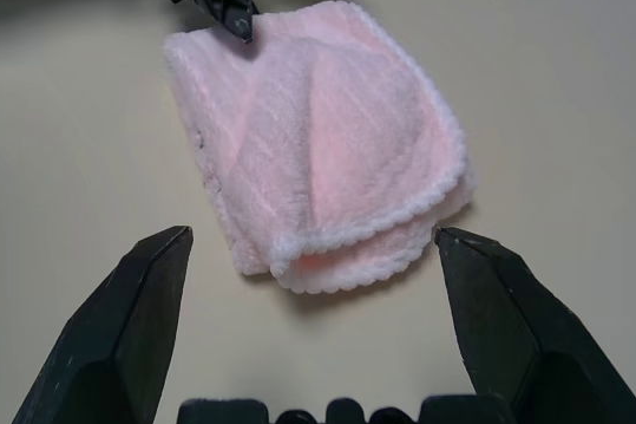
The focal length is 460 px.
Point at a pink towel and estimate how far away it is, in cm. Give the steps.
Location: (329, 143)
Endpoints: (203, 178), (450, 110)
Apparent size = √((450 - 203)² + (178 - 110)²) = 256 px
Physical size ≈ 13.9 cm
Distance = focal length × physical size / apparent size = 460 × 13.9 / 256 = 25.0 cm
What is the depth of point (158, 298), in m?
0.099
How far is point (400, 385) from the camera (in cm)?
18.2
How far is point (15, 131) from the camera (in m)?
0.251
